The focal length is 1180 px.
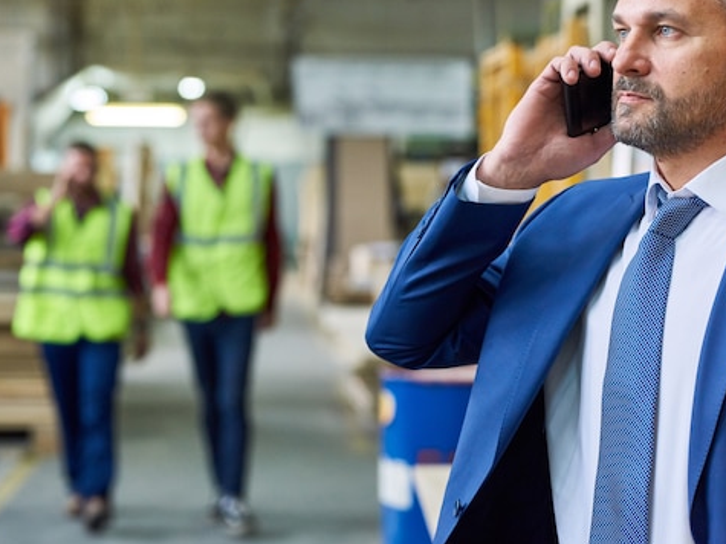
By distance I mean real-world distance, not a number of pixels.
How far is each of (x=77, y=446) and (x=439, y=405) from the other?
2346 millimetres

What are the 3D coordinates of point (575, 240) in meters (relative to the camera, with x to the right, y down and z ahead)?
(0.30, -0.04, 1.63)

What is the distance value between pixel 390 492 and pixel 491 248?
2.27 m

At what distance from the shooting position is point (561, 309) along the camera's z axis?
1.58 meters

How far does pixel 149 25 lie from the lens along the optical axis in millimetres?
15781

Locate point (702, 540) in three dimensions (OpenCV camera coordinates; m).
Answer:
(0.40, 0.31, 1.37)

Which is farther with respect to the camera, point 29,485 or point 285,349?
point 285,349

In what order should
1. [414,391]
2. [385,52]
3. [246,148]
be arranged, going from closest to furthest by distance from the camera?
[414,391]
[385,52]
[246,148]

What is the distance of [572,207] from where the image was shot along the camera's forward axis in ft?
5.50

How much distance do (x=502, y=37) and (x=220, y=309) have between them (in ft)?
31.6

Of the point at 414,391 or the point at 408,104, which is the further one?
the point at 408,104

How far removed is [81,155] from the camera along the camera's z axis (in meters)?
5.38

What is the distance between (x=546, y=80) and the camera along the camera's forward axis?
1.56 meters

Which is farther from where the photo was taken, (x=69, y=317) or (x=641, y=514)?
(x=69, y=317)

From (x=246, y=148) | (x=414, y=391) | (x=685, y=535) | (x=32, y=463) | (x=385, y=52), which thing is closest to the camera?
(x=685, y=535)

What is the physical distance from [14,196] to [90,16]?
9.36 m

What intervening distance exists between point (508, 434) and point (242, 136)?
24790 mm

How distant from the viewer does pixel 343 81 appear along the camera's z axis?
11516 mm

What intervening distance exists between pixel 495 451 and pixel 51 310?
4060mm

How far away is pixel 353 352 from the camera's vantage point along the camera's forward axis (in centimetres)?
719

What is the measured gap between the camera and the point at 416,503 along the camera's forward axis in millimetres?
3647

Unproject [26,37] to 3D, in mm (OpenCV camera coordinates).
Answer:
(-2828, -1974, 9927)

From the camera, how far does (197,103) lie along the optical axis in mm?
5171
